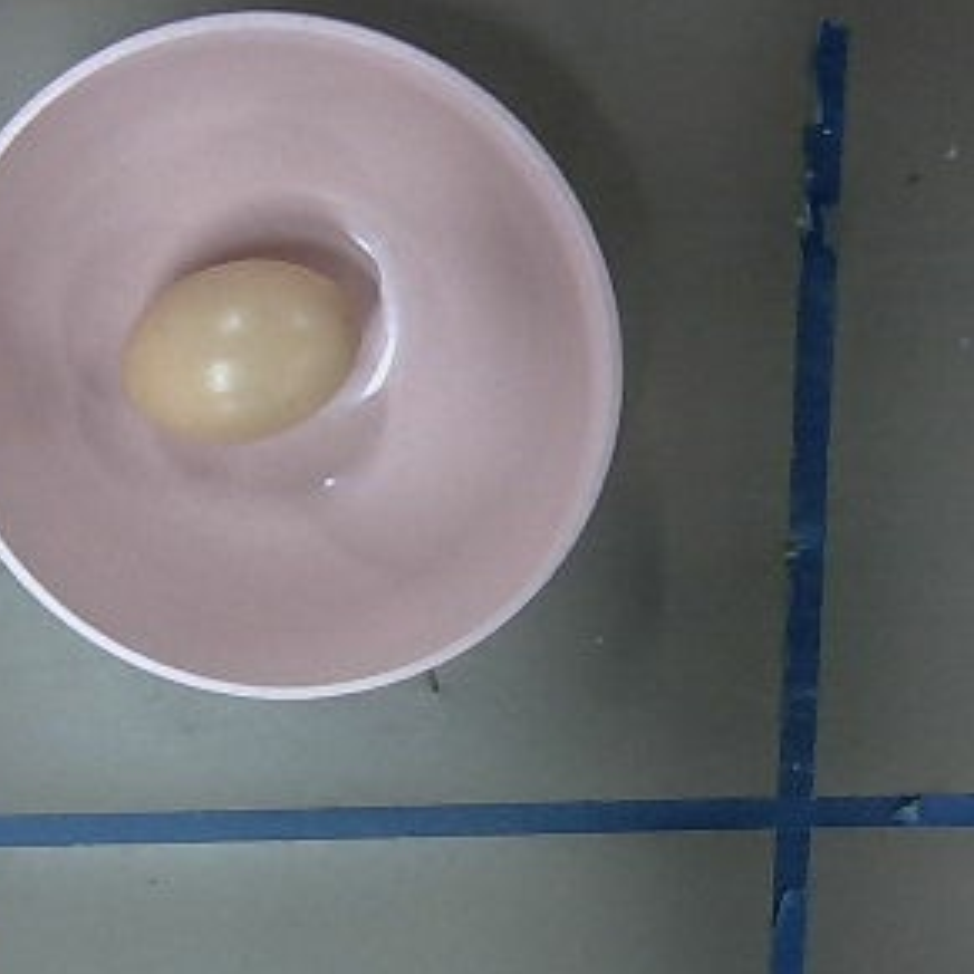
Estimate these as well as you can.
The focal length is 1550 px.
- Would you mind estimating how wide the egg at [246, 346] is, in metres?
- about 0.055 metres
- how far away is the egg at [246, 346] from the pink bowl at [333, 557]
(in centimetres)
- about 5.9 centimetres
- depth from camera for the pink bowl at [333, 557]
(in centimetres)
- about 37.4 centimetres
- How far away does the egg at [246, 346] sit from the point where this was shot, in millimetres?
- about 345 millimetres
